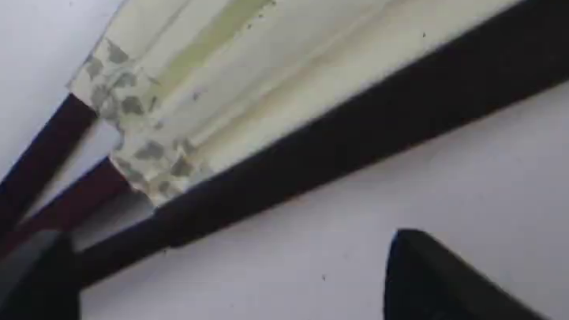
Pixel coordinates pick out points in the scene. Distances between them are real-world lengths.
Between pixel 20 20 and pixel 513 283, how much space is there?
0.161 metres

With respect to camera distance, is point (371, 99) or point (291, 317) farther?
point (291, 317)

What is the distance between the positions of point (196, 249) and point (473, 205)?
0.081 metres

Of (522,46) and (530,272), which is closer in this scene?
(522,46)

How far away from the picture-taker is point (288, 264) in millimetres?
216

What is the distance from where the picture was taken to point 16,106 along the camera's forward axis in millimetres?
215

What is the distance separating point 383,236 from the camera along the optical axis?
0.210 metres

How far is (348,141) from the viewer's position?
191mm

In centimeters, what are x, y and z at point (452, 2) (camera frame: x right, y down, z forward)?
(4.3, -4.0, 18.5)

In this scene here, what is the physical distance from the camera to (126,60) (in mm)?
204

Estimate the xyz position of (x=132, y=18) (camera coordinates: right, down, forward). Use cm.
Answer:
(-4.4, -4.1, 20.1)

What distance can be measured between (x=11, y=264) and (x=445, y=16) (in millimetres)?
129

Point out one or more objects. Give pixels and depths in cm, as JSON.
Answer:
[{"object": "fan", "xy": [308, 7], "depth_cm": 18.9}]

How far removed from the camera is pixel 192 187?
0.639 ft

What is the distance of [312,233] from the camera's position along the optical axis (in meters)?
0.213

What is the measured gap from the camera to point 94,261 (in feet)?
0.679

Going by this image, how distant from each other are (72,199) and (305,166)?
6.6 centimetres

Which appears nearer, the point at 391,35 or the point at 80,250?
the point at 391,35
